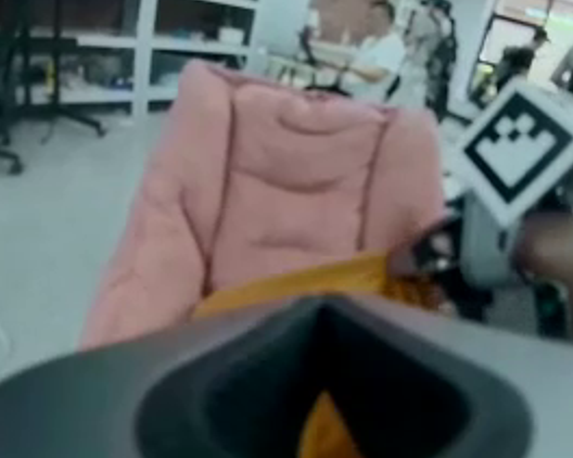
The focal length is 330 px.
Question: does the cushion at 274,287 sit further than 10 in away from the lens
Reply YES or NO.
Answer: YES

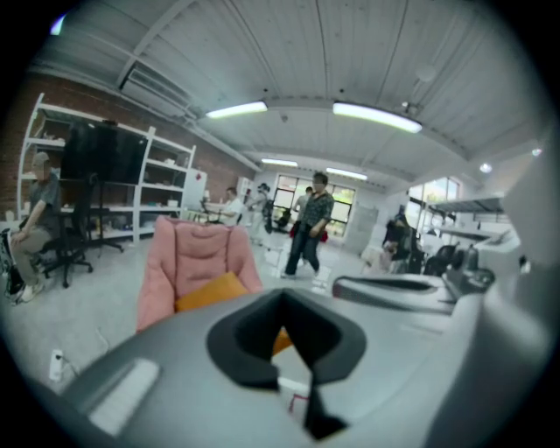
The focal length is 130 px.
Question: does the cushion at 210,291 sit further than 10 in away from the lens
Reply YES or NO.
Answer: YES

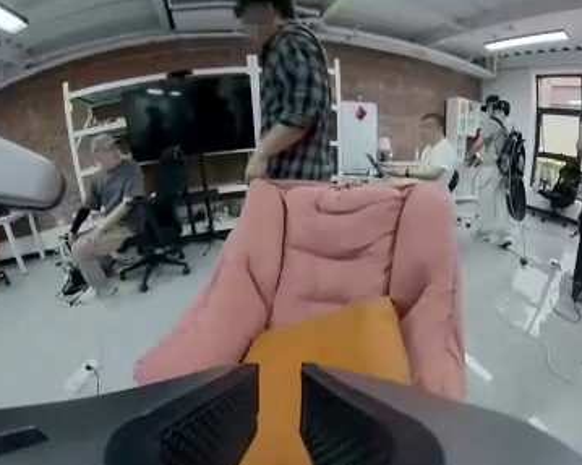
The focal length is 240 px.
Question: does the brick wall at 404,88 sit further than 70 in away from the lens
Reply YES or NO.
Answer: YES

